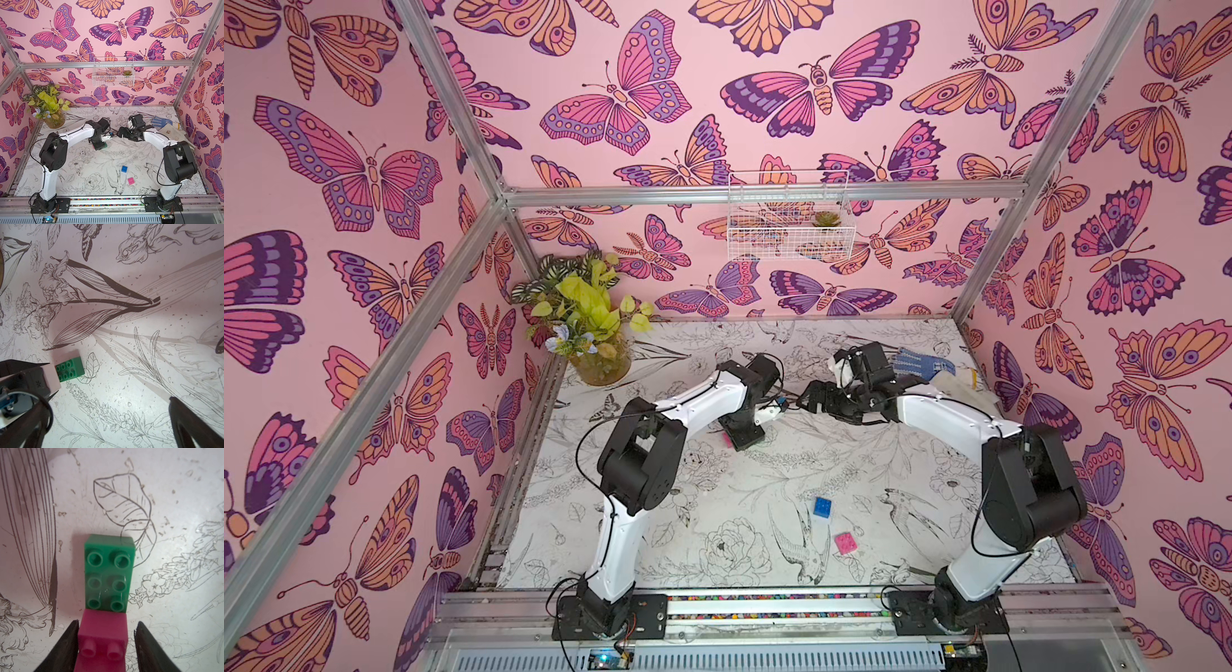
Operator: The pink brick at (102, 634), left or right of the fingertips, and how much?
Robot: left by 0.4 cm
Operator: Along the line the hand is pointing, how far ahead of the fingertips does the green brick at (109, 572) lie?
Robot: 0.8 cm
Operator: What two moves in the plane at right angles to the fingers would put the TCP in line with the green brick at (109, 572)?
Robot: right by 0.1 cm, up by 4.2 cm
